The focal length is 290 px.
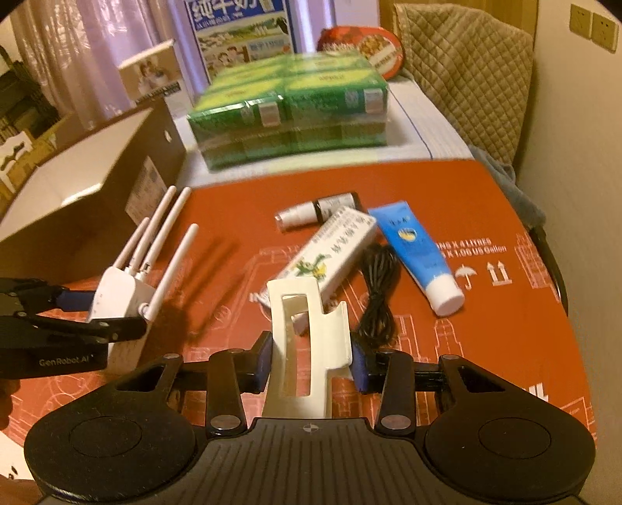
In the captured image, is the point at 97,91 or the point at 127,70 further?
the point at 97,91

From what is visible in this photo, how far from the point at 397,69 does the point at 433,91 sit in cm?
15.5

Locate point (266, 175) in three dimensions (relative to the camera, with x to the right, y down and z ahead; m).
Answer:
(-0.061, -0.126, 0.377)

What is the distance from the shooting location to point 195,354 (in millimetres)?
237

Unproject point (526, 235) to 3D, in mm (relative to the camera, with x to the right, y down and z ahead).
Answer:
(244, -37, 262)

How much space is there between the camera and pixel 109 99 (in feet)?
4.018

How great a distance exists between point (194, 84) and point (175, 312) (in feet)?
1.892

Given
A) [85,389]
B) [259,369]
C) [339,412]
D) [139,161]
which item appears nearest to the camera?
[259,369]

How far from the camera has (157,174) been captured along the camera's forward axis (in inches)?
13.26

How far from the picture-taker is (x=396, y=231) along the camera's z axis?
0.280 metres

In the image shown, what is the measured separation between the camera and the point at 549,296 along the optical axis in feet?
0.707

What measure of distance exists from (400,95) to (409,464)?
60.1cm

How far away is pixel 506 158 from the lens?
71.3cm

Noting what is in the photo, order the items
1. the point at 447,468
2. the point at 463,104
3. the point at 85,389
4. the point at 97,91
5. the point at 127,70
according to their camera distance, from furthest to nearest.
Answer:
the point at 97,91, the point at 463,104, the point at 127,70, the point at 85,389, the point at 447,468

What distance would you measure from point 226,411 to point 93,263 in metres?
0.346

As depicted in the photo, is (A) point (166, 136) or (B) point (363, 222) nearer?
(B) point (363, 222)

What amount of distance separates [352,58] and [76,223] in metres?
0.462

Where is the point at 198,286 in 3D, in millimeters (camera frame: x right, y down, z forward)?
(-114, 19, 282)

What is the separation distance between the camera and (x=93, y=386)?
0.222m

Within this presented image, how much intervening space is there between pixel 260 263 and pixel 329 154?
0.630 ft

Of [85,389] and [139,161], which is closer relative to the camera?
[85,389]

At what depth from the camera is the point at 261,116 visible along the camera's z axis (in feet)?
1.087

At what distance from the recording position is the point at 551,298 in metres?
0.214
